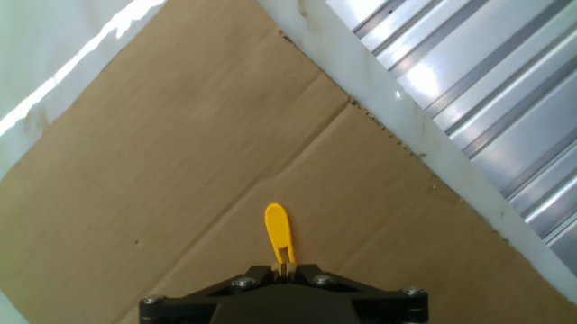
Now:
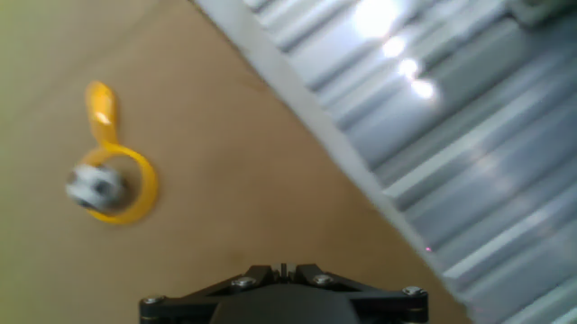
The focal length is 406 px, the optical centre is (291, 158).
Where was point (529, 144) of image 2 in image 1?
out of view
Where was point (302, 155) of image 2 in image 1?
[506, 273]
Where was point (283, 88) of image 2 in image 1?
[475, 198]
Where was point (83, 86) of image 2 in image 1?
[257, 210]
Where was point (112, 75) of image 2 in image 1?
[288, 196]
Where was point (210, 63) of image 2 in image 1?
[395, 177]
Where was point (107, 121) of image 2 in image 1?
[287, 247]
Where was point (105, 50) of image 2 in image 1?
[279, 170]
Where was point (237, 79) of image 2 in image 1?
[426, 193]
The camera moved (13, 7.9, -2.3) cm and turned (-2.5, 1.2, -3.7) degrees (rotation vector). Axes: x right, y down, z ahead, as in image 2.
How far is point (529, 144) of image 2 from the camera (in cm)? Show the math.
Match in image 1: out of view, so can't triangulate
Estimated depth ≈ 31.2 cm
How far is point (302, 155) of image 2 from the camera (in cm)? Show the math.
Match in image 1: (506, 273)
Lens distortion: small
Without the rotation = (506, 273) rotated by (2.5, -1.2, 3.7) degrees = (486, 266)
Shift in x = 486 - 302 = 184 px
Pixels from centre = 486 - 291 = 195 px
Depth = (focal length * move right - pixels from centre * move ahead) / shift = (406 * 13 - 195 * (-2.3)) / 184 = (5278 - (-448.5)) / 184 = 5726.5 / 184 = 31.1 cm
